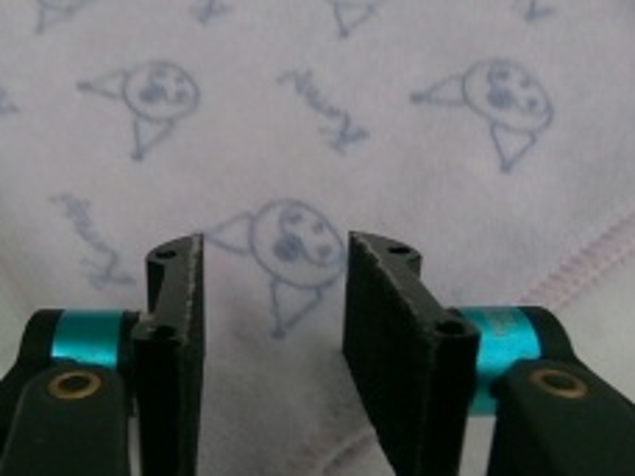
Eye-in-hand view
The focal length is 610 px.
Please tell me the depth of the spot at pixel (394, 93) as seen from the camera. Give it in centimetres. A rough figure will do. 15 cm
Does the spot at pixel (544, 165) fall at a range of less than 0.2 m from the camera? yep
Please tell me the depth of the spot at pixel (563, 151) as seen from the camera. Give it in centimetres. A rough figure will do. 14 cm
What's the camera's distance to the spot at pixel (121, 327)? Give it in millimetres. 79 mm
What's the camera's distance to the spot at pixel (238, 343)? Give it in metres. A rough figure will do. 0.11 m
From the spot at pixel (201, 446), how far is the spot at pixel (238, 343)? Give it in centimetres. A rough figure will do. 2 cm
